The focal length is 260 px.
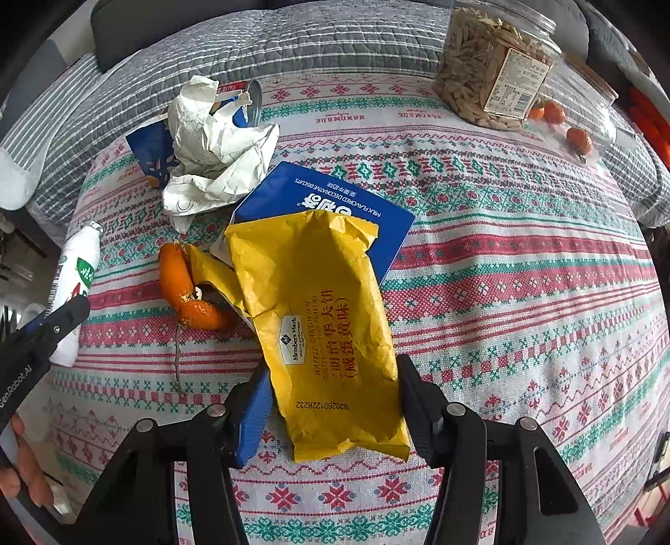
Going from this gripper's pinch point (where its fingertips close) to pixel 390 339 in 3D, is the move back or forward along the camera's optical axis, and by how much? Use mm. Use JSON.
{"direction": "back", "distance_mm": 29}

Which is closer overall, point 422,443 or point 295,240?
point 422,443

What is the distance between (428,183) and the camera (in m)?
0.155

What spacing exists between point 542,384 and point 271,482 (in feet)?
0.536

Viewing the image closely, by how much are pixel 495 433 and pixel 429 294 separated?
3.27 inches

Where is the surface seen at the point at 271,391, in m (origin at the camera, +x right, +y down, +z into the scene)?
(-0.028, 0.042, 0.104)

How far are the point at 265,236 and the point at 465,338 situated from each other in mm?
112

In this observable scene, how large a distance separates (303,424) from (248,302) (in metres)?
0.062

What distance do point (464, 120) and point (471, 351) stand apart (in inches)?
8.23

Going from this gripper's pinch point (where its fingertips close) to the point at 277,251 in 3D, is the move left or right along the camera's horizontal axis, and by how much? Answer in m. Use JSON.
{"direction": "left", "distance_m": 0.028}

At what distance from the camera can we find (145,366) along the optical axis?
124 millimetres

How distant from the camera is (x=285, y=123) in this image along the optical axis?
0.597 feet

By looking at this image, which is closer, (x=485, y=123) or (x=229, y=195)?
(x=229, y=195)

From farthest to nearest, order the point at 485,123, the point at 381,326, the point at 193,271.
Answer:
the point at 485,123 > the point at 193,271 > the point at 381,326

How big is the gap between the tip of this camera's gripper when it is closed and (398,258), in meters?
0.067

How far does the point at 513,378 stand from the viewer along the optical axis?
113mm

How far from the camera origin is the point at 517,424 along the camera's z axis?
6.3 centimetres

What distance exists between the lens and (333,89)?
0.191 metres

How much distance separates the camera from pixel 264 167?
5.06 inches

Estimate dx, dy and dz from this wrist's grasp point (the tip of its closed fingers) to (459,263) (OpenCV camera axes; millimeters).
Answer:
(70, -54, 7)

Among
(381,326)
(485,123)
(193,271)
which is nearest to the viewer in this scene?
(381,326)

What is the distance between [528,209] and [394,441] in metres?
0.180

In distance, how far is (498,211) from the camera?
0.146 metres

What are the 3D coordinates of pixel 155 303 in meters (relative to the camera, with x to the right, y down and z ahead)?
(-0.116, 0.006, 0.136)

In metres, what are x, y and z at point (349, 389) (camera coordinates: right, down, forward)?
(0.006, 0.040, 0.104)

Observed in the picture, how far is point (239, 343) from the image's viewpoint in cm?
12.8

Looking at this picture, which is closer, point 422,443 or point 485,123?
point 422,443
